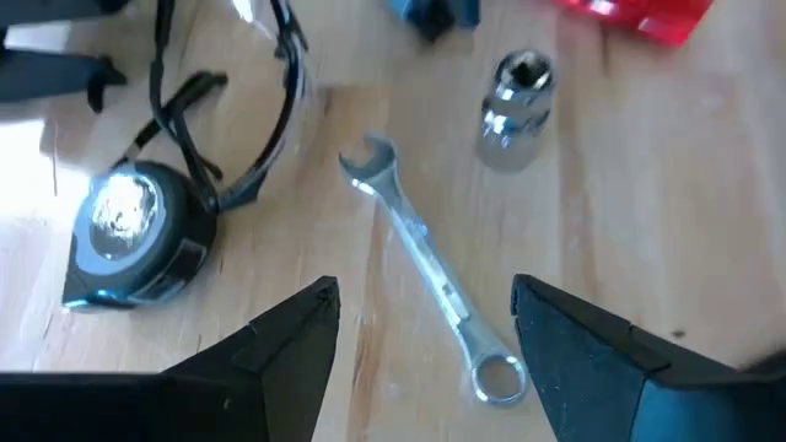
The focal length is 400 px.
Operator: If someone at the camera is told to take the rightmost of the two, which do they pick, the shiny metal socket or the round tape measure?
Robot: the shiny metal socket
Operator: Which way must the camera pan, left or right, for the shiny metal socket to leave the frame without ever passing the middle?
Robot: left
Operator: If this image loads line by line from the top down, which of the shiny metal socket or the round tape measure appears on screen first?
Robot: the shiny metal socket
